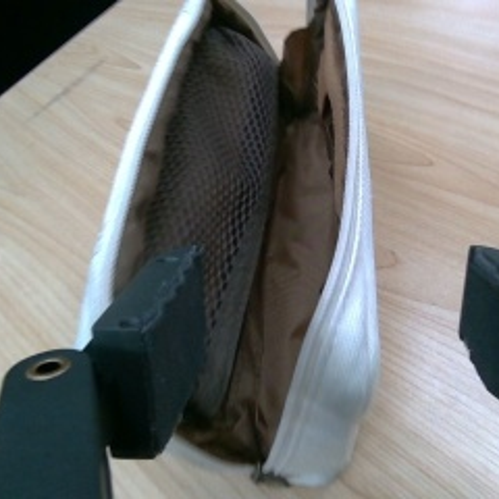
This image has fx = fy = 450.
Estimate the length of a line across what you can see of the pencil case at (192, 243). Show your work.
Physical size: about 6.7 cm
Endpoints: (96, 243), (371, 243)
Apparent size = 371 - 96 = 275 px
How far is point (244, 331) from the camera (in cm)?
17.3
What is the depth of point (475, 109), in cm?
26.3
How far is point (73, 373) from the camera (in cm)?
6.5
